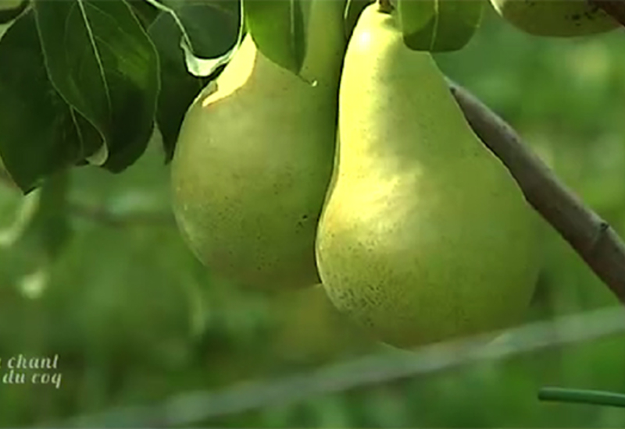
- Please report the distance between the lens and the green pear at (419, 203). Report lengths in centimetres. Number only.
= 81.2
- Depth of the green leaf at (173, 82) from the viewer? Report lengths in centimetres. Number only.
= 90.9
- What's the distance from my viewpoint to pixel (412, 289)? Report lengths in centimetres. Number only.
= 80.9
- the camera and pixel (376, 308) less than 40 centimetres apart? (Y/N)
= N
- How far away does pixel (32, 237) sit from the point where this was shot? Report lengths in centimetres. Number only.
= 110.3
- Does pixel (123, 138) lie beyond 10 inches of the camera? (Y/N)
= Y
